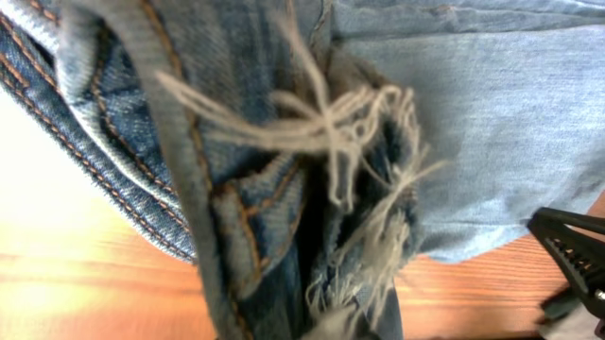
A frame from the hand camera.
depth at the spot at [80, 327]: 27.3 centimetres
the spot at [505, 323] camera range: 49.5 centimetres
estimated 3D distance, the spot at [80, 327] to the spot at [94, 242]: 10.9 centimetres
distance from camera to the spot at [584, 277]: 23.1 centimetres
depth reading for the spot at [149, 267]: 25.2 centimetres
the spot at [584, 277] to the spot at [121, 306] dist: 38.0 centimetres
